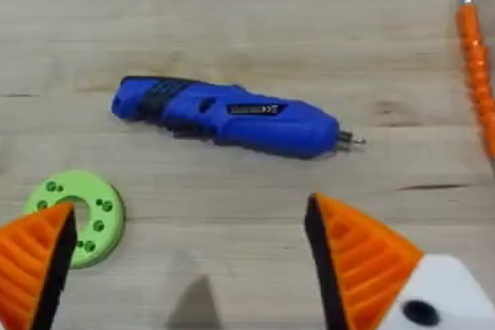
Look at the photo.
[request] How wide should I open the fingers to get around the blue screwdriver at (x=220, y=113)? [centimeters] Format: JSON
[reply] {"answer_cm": 5.0}
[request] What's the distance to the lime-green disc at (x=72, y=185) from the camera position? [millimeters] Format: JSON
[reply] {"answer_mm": 442}
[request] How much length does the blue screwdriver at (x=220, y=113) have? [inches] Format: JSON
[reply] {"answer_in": 9.1}
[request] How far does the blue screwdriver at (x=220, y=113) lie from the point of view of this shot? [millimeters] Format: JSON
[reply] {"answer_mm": 425}
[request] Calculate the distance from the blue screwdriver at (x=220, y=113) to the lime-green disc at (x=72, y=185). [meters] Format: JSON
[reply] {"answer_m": 0.148}
